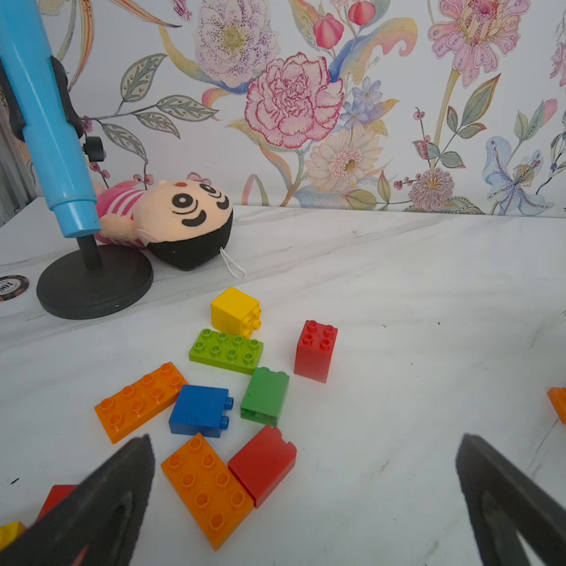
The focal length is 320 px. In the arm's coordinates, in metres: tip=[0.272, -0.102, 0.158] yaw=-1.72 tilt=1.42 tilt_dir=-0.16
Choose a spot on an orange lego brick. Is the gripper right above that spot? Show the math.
Orange lego brick: pixel (212, 492)
Going straight down, the gripper lands: below the picture
Offset right in the picture ~ -0.047 m
Offset up in the picture ~ 0.045 m
Picture right, in the arm's axes = (cos(yaw), sin(yaw)) = (cos(-1.72), sin(-1.72)) = (-0.149, -0.989)
Picture up, in the arm's axes = (-sin(yaw), cos(yaw)) = (0.989, -0.149)
Move = offset right * picture right + offset up * picture up = -0.047 * (-0.149, -0.989) + 0.045 * (0.989, -0.149) = (0.052, 0.040) m
New position = tip + move = (0.272, -0.102) + (0.052, 0.040) = (0.324, -0.062) m
Length of the move = sqrt(0.052**2 + 0.040**2) = 0.066 m
Lined up (within 0.02 m)? 0.066 >= 0.02, so no
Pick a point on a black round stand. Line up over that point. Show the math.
Black round stand: pixel (98, 278)
Going straight down, the gripper lands: below the picture
Offset right in the picture ~ -0.213 m
Offset up in the picture ~ 0.231 m
Picture right, in the arm's axes = (cos(yaw), sin(yaw)) = (cos(-1.72), sin(-1.72)) = (-0.149, -0.989)
Picture up, in the arm's axes = (-sin(yaw), cos(yaw)) = (0.989, -0.149)
Move = offset right * picture right + offset up * picture up = -0.213 * (-0.149, -0.989) + 0.231 * (0.989, -0.149) = (0.260, 0.176) m
New position = tip + move = (0.272, -0.102) + (0.260, 0.176) = (0.532, 0.074) m
Length of the move = sqrt(0.260**2 + 0.176**2) = 0.314 m
Lined up before moving (within 0.02 m)? 0.314 >= 0.02, so no
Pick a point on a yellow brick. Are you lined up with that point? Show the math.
Yellow brick: pixel (237, 311)
Going straight down, the gripper lands: below the picture
Offset right in the picture ~ -0.055 m
Offset up in the picture ~ 0.185 m
Picture right, in the arm's axes = (cos(yaw), sin(yaw)) = (cos(-1.72), sin(-1.72)) = (-0.149, -0.989)
Picture up, in the arm's axes = (-sin(yaw), cos(yaw)) = (0.989, -0.149)
Move = offset right * picture right + offset up * picture up = -0.055 * (-0.149, -0.989) + 0.185 * (0.989, -0.149) = (0.191, 0.027) m
New position = tip + move = (0.272, -0.102) + (0.191, 0.027) = (0.463, -0.075) m
Length of the move = sqrt(0.191**2 + 0.027**2) = 0.193 m
Lined up (within 0.02 m)? 0.193 >= 0.02, so no
